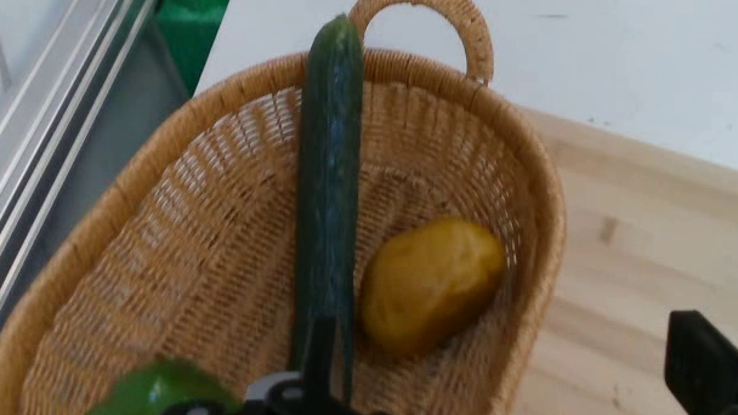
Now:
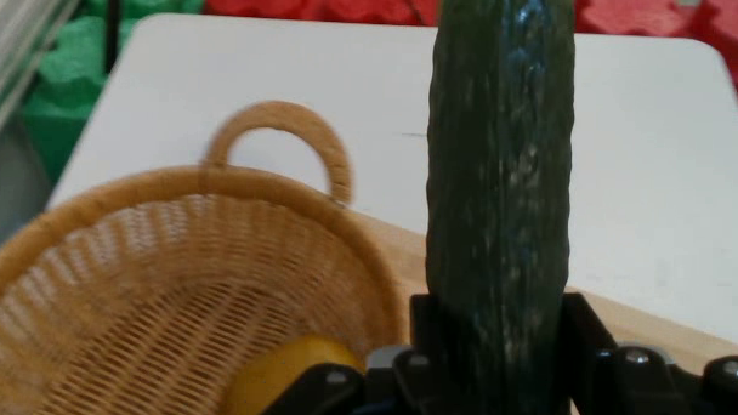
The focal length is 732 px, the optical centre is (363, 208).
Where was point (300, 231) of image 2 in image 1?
[437, 114]
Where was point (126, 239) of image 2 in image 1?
[266, 126]
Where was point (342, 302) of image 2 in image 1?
[483, 185]
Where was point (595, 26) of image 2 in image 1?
out of view
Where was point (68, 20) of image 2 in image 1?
out of view
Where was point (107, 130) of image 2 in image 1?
[239, 26]
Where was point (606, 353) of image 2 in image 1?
on the gripper
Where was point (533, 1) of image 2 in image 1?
out of view
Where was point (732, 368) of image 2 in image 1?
out of view
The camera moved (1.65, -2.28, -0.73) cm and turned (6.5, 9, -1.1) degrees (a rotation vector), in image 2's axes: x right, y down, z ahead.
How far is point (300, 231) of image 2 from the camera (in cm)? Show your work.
In image 1: (437, 114)
Lens distortion: small
Without the rotation = (437, 114) rotated by (-6.5, -9, 1.1) degrees = (322, 198)
Shift in y = 198 - 231 = -33 px
Pixels from centre = 198 - 208 = -10 px
Depth = (focal length × move down - pixels from centre × move ahead) / shift = (732 × (-2.28) - (-10) × (-0.73)) / (-33) = (-1668.96 - 7.3) / (-33) = -1676.26 / (-33) = 50.8 cm
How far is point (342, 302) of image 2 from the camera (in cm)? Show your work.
In image 1: (483, 185)
Lens distortion: small
Without the rotation = (483, 185) rotated by (-6.5, -9, 1.1) degrees = (367, 269)
Shift in y = 269 - 302 = -33 px
Pixels from centre = 269 - 208 = 61 px
Depth = (focal length × move down - pixels from centre × move ahead) / shift = (732 × (-2.28) - 61 × (-0.73)) / (-33) = (-1668.96 - (-44.53)) / (-33) = -1624.43 / (-33) = 49.2 cm
